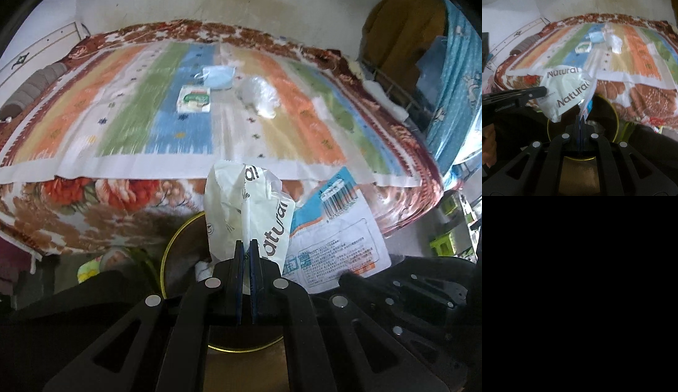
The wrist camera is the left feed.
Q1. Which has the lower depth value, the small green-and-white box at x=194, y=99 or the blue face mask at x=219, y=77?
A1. The nearer one is the small green-and-white box.

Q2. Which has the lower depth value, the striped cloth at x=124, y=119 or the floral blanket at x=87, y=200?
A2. The nearer one is the floral blanket.

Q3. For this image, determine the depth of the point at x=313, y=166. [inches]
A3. The point at x=313, y=166 sits about 13.7in away.

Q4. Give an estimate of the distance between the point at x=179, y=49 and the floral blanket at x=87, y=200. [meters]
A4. Best guess: 0.726m.

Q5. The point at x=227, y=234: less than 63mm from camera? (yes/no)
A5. no

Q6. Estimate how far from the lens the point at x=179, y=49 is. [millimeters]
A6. It's 606mm away.

